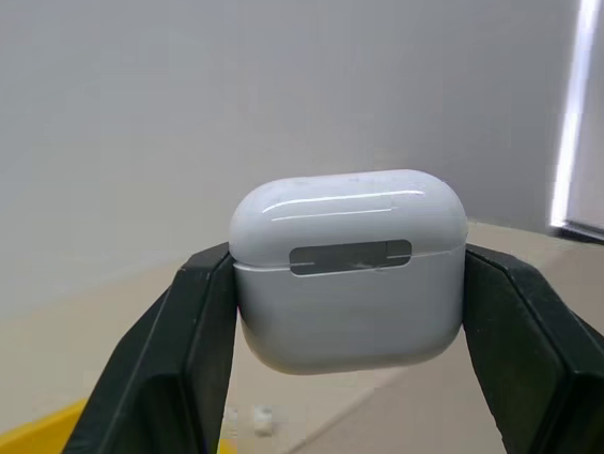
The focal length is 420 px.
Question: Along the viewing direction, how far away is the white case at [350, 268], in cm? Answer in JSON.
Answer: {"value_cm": 8.4}

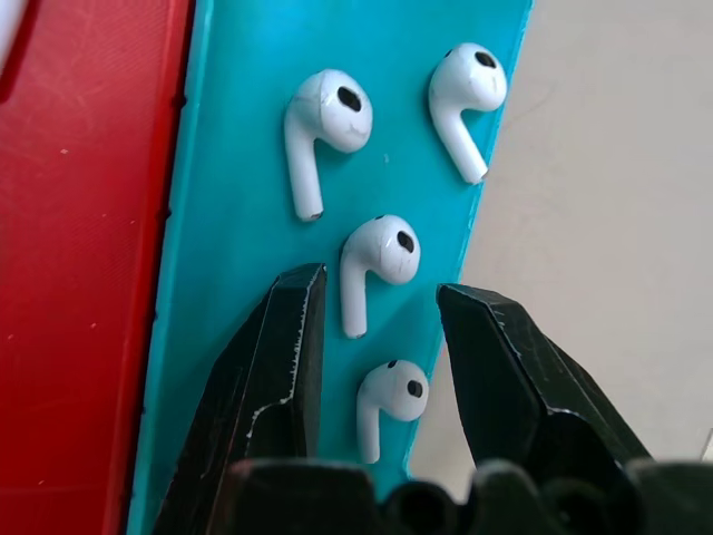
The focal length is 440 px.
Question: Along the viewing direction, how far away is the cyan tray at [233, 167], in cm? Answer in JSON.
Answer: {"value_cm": 8.5}

